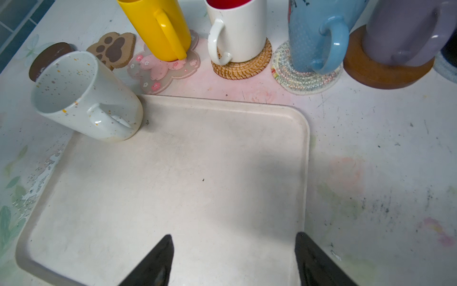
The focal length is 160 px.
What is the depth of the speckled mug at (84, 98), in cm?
18.6
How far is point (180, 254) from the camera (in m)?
0.20
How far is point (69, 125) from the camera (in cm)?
19.7
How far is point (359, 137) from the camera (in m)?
0.21
